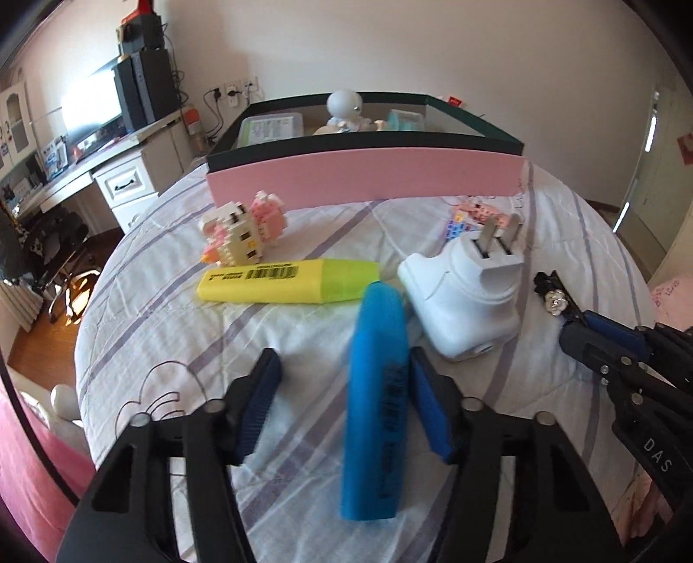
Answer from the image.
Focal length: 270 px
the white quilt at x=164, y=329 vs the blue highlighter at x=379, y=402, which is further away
My answer is the white quilt.
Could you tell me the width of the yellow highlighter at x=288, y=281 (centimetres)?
My estimate is 2.3 centimeters.
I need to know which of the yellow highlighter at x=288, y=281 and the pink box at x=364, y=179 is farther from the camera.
the pink box
